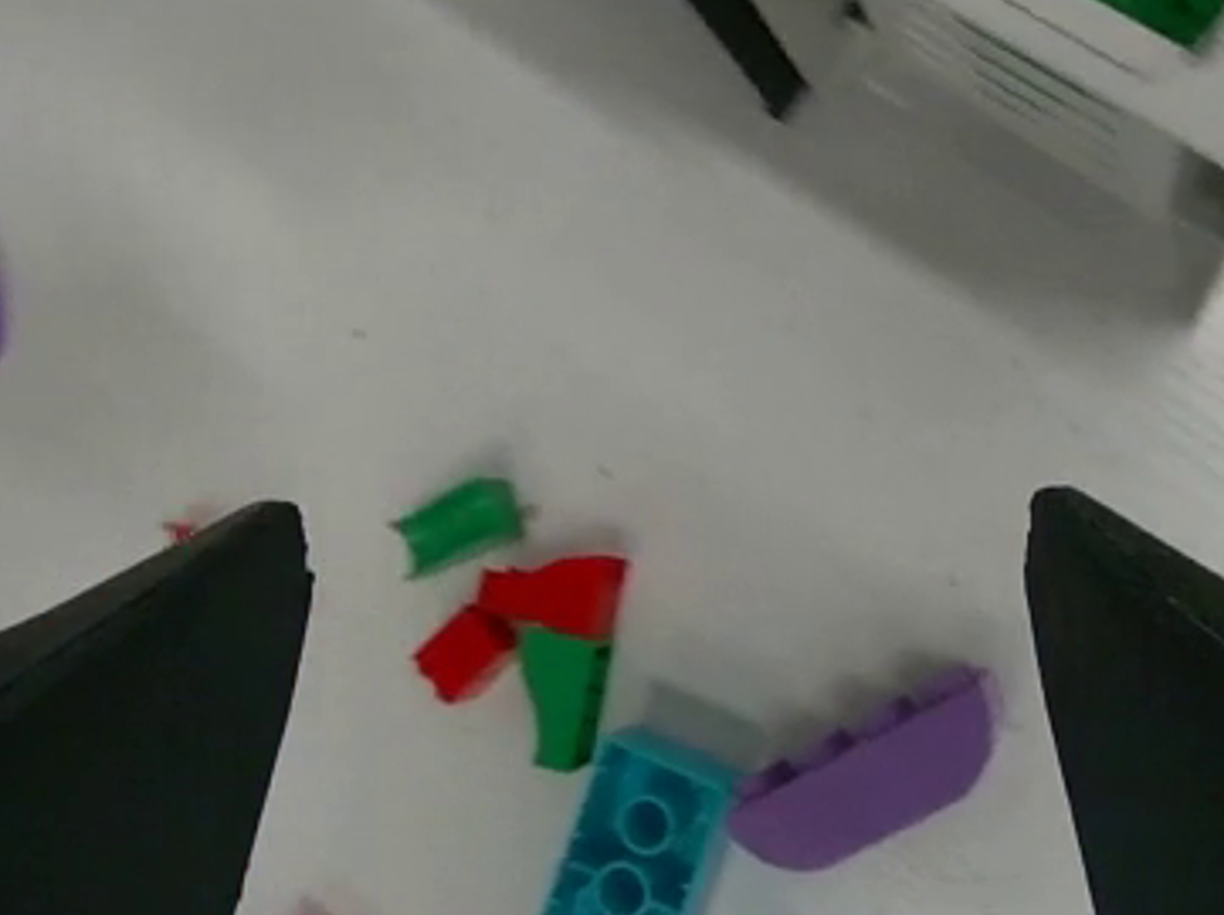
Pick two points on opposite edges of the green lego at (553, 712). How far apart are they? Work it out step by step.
Actual size ≈ 3.2 cm
Opposite edges: (544, 768), (567, 635)
Size in pixels = √((567 − 544)² + (768 − 635)²) = 135 px
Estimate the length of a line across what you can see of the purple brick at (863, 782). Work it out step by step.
Actual size ≈ 6.0 cm
Opposite edges: (745, 845), (994, 713)
Size in pixels = √((994 − 745)² + (845 − 713)²) = 282 px
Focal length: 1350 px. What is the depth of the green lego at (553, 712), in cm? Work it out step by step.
Depth = focal length × actual size ÷ size in pixels = 1350 × 3.2 ÷ 135 = 32.0 cm
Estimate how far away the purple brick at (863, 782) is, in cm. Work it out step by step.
Depth = focal length × actual size ÷ size in pixels = 1350 × 6.0 ÷ 282 = 28.7 cm
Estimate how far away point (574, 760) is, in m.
0.32
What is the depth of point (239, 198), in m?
0.38
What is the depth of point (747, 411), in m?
0.33
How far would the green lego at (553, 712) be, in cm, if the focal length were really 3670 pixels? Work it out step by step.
Depth = focal length × actual size ÷ size in pixels = 3670 × 3.2 ÷ 135 = 87.0 cm
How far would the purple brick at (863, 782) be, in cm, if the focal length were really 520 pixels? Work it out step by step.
Depth = focal length × actual size ÷ size in pixels = 520 × 6.0 ÷ 282 = 11.1 cm
